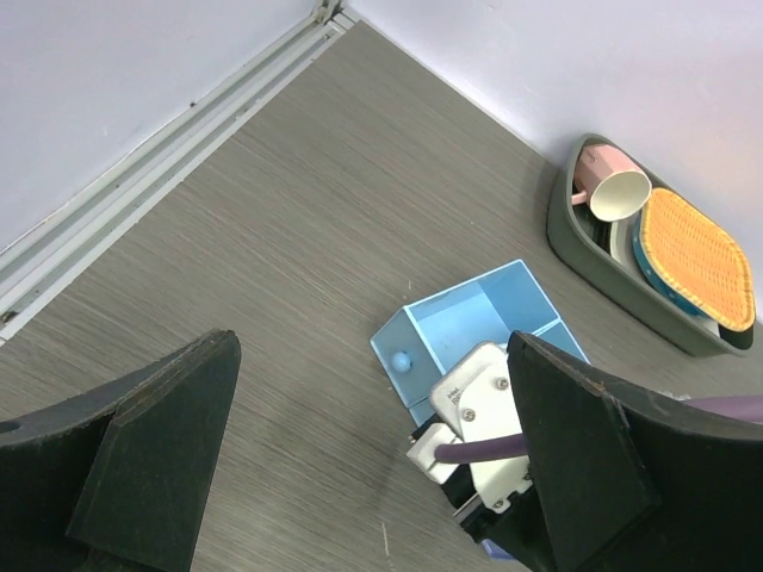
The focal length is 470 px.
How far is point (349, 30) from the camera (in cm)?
66.1
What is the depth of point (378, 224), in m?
0.519
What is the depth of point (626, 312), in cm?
64.5
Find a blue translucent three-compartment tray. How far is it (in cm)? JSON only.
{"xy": [502, 310], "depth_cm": 52.1}
